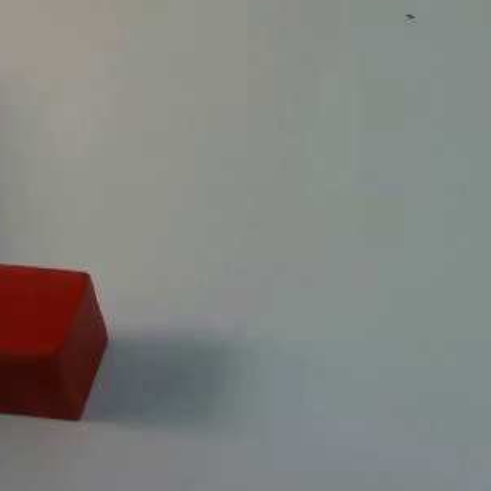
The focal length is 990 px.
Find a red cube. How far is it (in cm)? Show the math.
Location: (27, 342)
Edge pixels: (19, 415), (34, 267)
Apparent size = sqrt((34 - 19)^2 + (415 - 267)^2) = 149 px
True size ≈ 6.8 cm
Distance = focal length * true size / apparent size = 990 * 6.8 / 149 = 45.2 cm
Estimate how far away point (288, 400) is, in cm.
46.2
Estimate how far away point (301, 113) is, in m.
0.600
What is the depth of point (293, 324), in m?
0.492
